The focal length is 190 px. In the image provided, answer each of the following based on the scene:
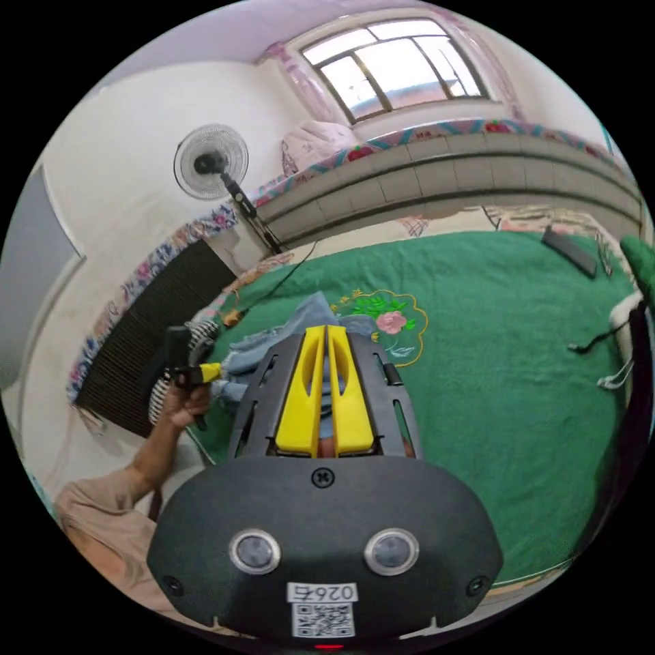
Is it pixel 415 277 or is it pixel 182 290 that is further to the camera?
pixel 182 290

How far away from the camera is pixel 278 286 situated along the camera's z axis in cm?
94.2

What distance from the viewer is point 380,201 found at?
4.109 ft

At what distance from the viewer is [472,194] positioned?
90.4cm

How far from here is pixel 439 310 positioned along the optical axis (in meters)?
0.413

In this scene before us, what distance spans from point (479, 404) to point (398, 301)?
0.326 metres

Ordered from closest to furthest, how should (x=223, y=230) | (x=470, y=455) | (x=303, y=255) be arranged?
(x=470, y=455) < (x=303, y=255) < (x=223, y=230)

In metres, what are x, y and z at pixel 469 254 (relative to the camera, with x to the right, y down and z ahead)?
(0.415, -0.226, 0.445)

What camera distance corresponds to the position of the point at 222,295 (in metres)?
1.377

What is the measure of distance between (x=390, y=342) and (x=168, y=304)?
5.100ft

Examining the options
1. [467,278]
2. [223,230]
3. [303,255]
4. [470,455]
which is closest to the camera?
[470,455]

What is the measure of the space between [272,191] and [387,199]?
101.2 centimetres

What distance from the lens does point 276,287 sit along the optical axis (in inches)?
37.33

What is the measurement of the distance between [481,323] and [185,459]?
94.3cm

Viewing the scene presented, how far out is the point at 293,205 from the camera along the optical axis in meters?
1.487

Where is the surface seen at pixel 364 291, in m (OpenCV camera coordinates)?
(0.110, -0.123, 0.586)

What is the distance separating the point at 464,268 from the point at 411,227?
382 millimetres

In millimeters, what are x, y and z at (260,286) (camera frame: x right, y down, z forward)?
(-401, -258, 1059)

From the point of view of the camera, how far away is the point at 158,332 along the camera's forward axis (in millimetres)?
1084

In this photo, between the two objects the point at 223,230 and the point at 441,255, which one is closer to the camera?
the point at 441,255

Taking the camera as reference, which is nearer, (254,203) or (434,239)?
(434,239)

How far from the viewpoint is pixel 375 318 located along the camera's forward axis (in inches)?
19.44

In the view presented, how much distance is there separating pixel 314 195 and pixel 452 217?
3.916 ft
